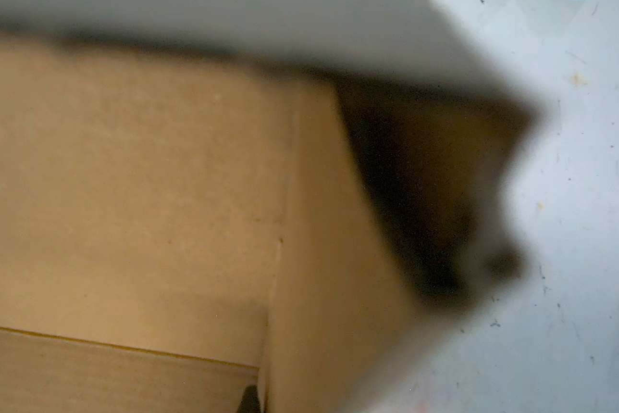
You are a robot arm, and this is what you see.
[INFO] Up or down in image to aim the gripper at the box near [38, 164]: Up
[INFO] TCP to the box along tool axis: 1.6 cm
[INFO] the box lateral offset from jaws: 5.6 cm left
